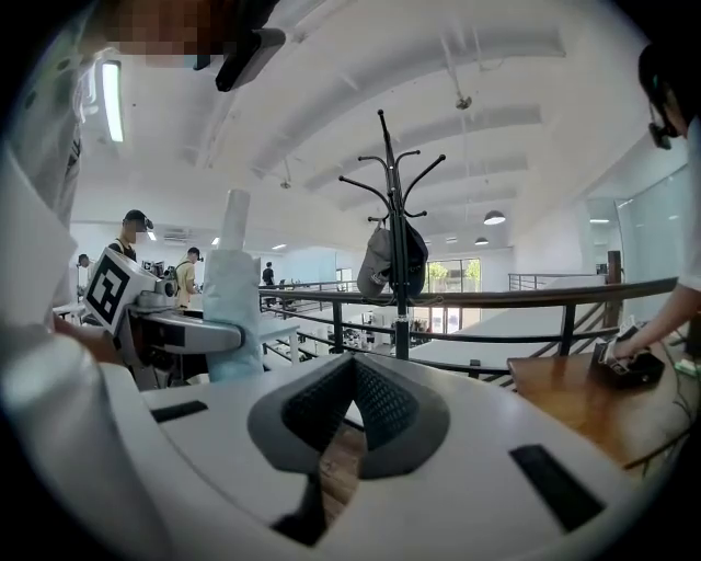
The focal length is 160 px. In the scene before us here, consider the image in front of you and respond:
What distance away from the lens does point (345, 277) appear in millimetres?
6260

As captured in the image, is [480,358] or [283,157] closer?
[480,358]

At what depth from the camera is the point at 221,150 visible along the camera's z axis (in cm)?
226.3

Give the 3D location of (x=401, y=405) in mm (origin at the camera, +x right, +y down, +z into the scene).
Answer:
(23, 61, 64)

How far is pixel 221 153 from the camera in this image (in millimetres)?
2348

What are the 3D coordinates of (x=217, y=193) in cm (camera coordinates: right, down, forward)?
(-356.5, -217.8, 340.5)

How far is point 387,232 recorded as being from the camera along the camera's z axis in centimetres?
59.7

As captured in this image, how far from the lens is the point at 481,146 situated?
240.6cm

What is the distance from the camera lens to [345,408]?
0.10 metres

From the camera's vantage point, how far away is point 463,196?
4120 millimetres

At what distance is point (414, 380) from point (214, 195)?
17.966ft

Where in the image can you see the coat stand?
(395, 253)

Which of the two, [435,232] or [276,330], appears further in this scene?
[435,232]

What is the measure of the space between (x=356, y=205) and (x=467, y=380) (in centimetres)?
611.5

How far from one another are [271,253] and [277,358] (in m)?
4.58

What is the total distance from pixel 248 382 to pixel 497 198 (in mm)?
6244

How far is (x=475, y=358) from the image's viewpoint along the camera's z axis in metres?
1.96
